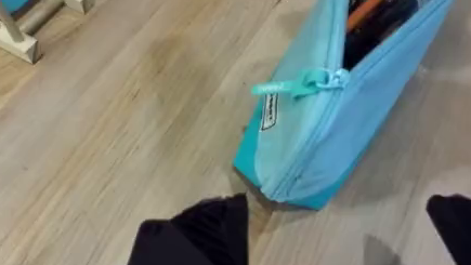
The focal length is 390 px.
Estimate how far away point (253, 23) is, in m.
0.37
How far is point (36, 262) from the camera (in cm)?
26.7
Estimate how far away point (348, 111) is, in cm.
23.8
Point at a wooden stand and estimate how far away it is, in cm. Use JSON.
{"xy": [9, 35], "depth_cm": 31.8}
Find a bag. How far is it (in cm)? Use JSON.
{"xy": [324, 106], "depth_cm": 22.8}
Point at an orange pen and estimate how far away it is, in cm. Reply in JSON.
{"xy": [363, 12], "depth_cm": 32.2}
